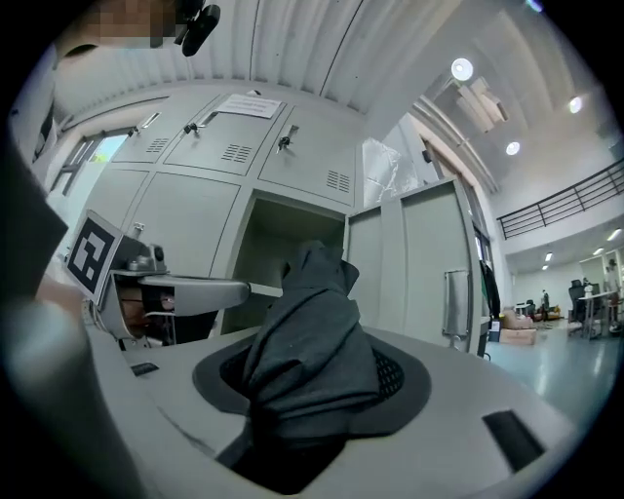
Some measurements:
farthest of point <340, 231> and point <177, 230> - point <340, 231>
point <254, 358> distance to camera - 7 cm
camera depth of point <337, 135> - 45 cm
